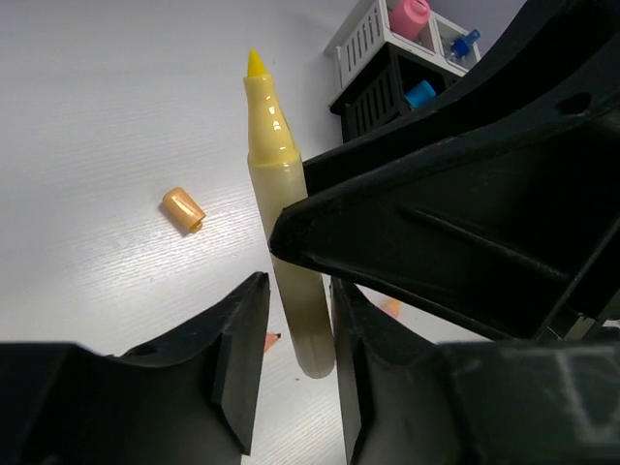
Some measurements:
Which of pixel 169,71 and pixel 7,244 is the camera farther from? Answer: pixel 169,71
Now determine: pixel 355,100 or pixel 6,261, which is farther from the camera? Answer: pixel 355,100
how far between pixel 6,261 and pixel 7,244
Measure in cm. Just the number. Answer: 1.4
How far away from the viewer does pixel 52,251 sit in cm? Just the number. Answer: 30.8
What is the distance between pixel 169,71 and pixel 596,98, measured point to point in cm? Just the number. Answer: 44.2
